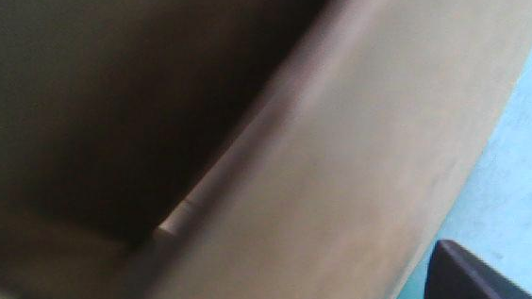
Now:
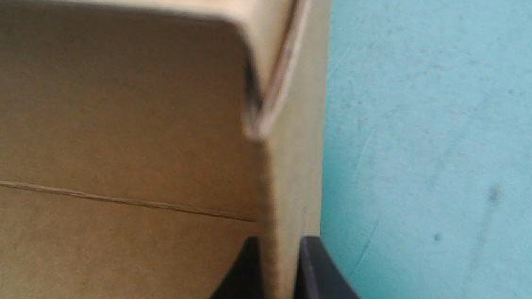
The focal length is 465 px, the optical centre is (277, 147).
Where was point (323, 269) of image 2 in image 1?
on the gripper
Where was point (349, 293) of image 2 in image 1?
on the gripper
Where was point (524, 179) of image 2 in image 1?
out of view
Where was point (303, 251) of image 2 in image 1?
on the gripper
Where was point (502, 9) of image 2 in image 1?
out of view
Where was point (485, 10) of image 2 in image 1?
out of view
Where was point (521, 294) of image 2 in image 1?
out of view
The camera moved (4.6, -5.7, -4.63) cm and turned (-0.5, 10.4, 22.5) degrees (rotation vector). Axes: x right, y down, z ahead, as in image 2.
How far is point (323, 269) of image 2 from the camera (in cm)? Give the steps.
Same point in image 1: it moves with the camera, so can't triangulate
Estimated depth ≈ 10.0 cm
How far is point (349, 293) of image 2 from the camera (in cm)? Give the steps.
Same point in image 1: it moves with the camera, so can't triangulate
Estimated depth ≈ 9.2 cm
